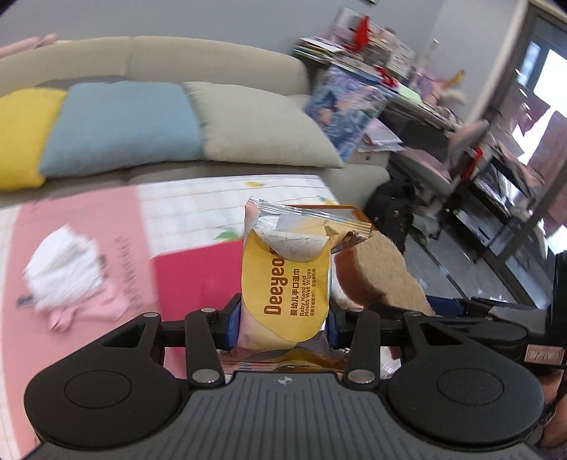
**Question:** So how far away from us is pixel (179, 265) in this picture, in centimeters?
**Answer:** 26.2

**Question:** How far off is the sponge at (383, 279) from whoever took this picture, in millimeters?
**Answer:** 207

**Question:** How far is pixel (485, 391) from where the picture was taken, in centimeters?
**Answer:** 4.3

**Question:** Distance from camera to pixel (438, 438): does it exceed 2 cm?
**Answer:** Yes.

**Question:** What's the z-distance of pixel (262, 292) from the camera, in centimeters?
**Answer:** 12.3

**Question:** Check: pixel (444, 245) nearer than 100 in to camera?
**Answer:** Yes.

